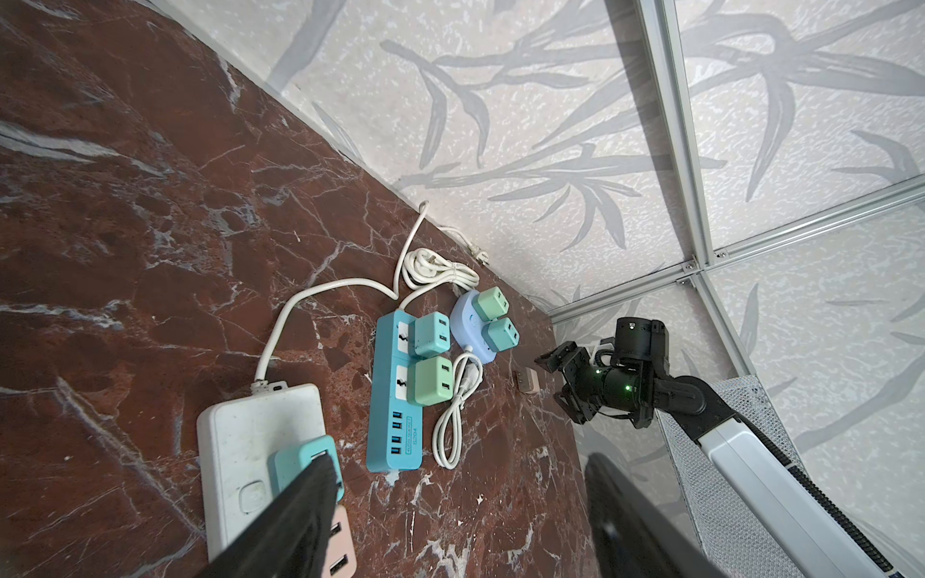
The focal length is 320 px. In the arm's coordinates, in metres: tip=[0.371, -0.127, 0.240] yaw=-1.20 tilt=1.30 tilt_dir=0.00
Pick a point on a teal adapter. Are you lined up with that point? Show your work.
Teal adapter: pixel (290, 460)
Spot straight below the gripper: (169, 519)
Error right in the picture ≈ 0.034 m
Error up in the picture ≈ 0.029 m
Picture right, in the arm's axes = (cos(yaw), sin(yaw)) = (cos(-1.20), sin(-1.20)) = (0.362, -0.932)
Picture up, in the arm's axes = (-sin(yaw), cos(yaw)) = (0.932, 0.362)
Move = error right × picture right + error up × picture up = 0.034 × (0.362, -0.932) + 0.029 × (0.932, 0.362) = (0.039, -0.021) m
New position = tip + move = (0.371, -0.127) + (0.039, -0.021) = (0.410, -0.148) m
Length of the move = √(0.039² + (-0.021)²) = 0.044 m
Lined up (within 0.02 m)? 0.044 ≥ 0.02, so no
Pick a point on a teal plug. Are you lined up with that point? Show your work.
Teal plug: pixel (499, 332)
Spot straight below the gripper: (169, 519)
Error right in the picture ≈ 0.306 m
Error up in the picture ≈ 0.240 m
Picture right, in the arm's axes = (cos(yaw), sin(yaw)) = (cos(-1.20), sin(-1.20)) = (0.362, -0.932)
Picture up, in the arm's axes = (-sin(yaw), cos(yaw)) = (0.932, 0.362)
Move = error right × picture right + error up × picture up = 0.306 × (0.362, -0.932) + 0.240 × (0.932, 0.362) = (0.334, -0.198) m
New position = tip + move = (0.371, -0.127) + (0.334, -0.198) = (0.705, -0.325) m
Length of the move = √(0.334² + (-0.198)²) = 0.388 m
Lined up (within 0.02 m)? 0.388 ≥ 0.02, so no
